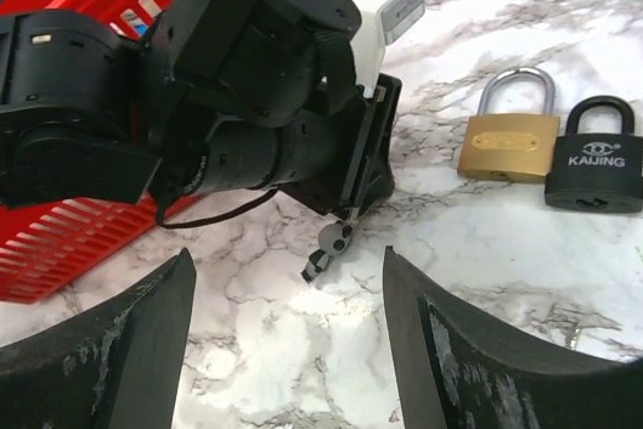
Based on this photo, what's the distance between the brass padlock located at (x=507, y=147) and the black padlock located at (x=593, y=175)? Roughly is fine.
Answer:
6 cm
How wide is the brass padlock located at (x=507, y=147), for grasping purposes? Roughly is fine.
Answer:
6 cm
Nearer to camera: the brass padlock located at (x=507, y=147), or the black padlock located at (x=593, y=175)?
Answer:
the black padlock
